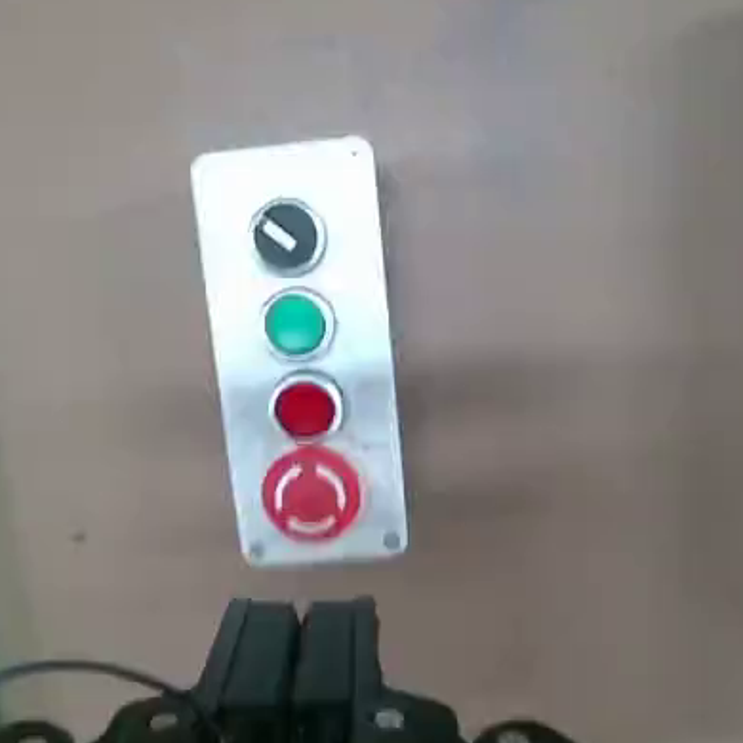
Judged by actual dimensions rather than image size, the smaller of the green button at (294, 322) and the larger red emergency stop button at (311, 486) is the green button.
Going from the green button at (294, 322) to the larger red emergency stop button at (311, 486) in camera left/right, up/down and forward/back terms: 0.6 centimetres to the right, 6.3 centimetres down and 0.8 centimetres forward.
